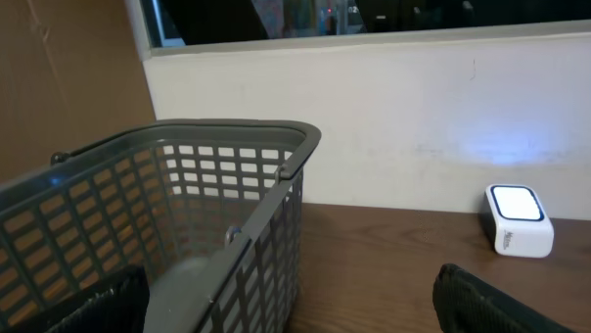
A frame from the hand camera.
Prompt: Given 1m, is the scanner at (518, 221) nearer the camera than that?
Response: yes

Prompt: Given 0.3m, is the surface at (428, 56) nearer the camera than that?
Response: no

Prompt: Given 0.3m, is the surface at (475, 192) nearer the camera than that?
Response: no

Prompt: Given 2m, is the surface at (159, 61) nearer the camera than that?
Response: yes

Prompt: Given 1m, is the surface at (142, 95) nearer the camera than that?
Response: yes

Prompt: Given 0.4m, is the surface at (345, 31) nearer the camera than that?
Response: no

